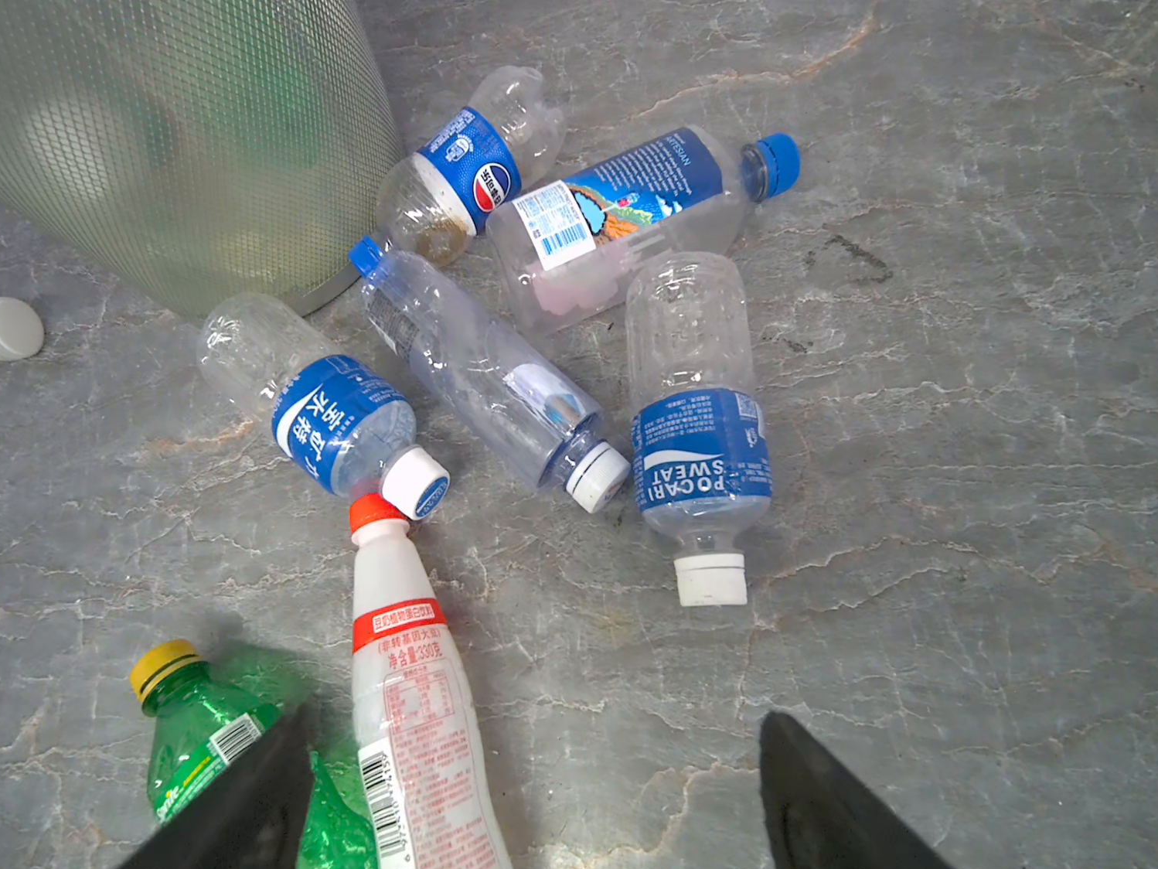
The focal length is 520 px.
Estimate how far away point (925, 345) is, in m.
0.29
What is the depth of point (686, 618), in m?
0.27
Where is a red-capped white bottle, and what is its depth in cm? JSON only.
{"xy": [444, 858], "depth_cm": 20.4}
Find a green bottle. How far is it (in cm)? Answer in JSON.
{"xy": [212, 720], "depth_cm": 24.1}
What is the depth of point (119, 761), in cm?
29.0
